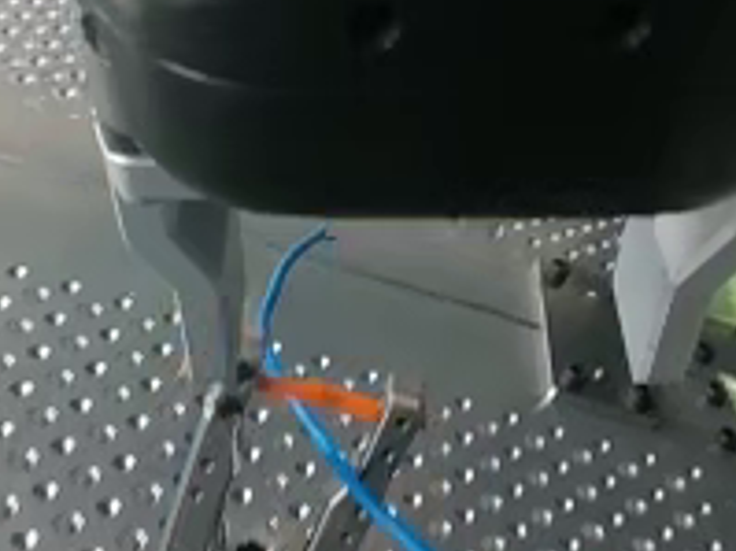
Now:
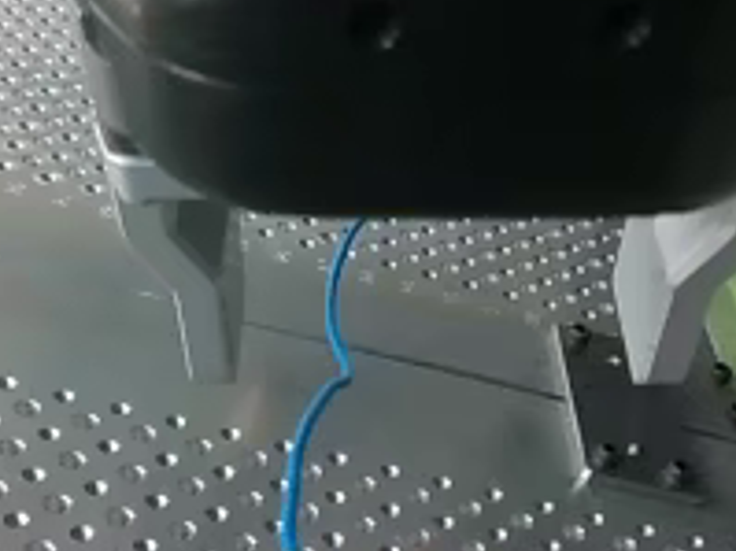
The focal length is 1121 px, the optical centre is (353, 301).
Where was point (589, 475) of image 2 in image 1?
[555, 393]
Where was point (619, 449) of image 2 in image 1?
[585, 371]
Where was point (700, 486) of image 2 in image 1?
[659, 411]
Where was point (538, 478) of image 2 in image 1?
[507, 394]
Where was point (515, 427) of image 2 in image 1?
[491, 348]
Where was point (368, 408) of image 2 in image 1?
[352, 320]
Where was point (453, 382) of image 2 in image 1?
[434, 304]
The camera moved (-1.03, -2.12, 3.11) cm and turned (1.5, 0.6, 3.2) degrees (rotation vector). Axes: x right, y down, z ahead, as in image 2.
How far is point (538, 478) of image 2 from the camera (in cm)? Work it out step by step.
Same point in image 1: (507, 394)
Lens distortion: small
Without the rotation = (507, 394) rotated by (-1.5, -0.6, -3.2) degrees = (501, 415)
Disparity in y = 415 - 478 = -63 px
Pixels from centre = 415 - 301 = 114 px
Depth = (focal length * move down - pixels from centre * move ahead) / disparity = (1121 * (-2.12) - 114 * 3.11) / (-63) = (-2376.52 - 354.54) / (-63) = -2731.06 / (-63) = 43.4 cm
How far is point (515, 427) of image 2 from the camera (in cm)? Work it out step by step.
Same point in image 1: (491, 348)
Lens distortion: small
Without the rotation = (491, 348) rotated by (-1.5, -0.6, -3.2) degrees = (483, 370)
Disparity in y = 370 - 427 = -57 px
Pixels from centre = 370 - 301 = 69 px
Depth = (focal length * move down - pixels from centre * move ahead) / disparity = (1121 * (-2.12) - 69 * 3.11) / (-57) = (-2376.52 - 214.59) / (-57) = -2591.11 / (-57) = 45.5 cm
